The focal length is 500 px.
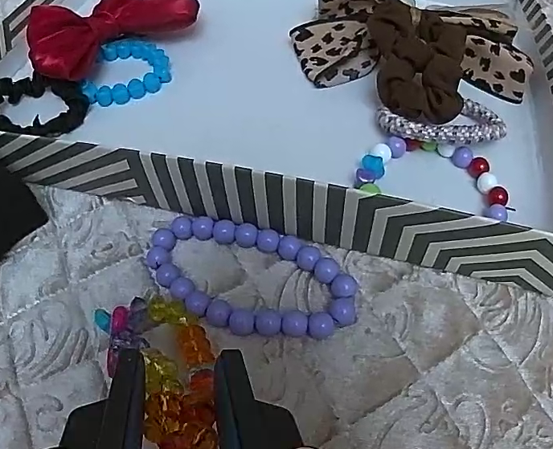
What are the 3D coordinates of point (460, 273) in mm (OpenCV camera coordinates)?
(73, 18, 185)

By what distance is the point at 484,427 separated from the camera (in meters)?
0.148

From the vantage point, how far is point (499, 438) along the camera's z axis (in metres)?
0.145

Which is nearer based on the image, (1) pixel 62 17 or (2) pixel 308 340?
(2) pixel 308 340

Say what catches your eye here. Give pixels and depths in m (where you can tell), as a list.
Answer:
- striped tray (165, 185): 0.190 m
- orange-and-yellow crystal bracelet (176, 402)
- purple bead bracelet (252, 273)

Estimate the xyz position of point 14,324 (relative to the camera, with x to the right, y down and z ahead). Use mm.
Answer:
(-102, 40, 173)

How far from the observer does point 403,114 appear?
221 mm

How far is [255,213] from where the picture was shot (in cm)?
19.0

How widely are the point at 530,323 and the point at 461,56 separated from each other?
134 millimetres

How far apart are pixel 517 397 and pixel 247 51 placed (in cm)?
22.4

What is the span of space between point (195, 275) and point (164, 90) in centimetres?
11.9

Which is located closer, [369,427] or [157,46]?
[369,427]

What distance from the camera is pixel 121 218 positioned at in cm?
20.7

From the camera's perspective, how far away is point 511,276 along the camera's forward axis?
0.578ft

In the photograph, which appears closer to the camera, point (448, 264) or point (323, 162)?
point (448, 264)

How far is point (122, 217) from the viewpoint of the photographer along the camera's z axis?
0.207 metres

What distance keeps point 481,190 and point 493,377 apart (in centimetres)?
8.4

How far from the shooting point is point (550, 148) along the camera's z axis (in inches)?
8.42
